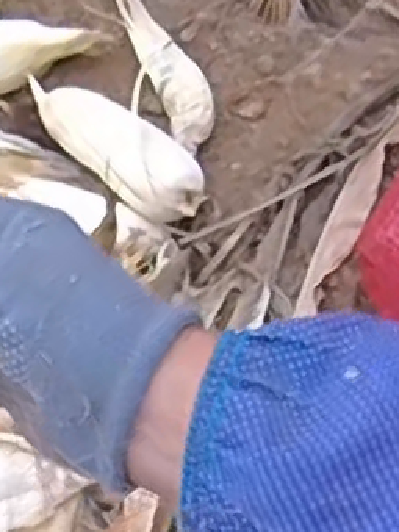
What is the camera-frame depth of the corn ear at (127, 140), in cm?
87.3
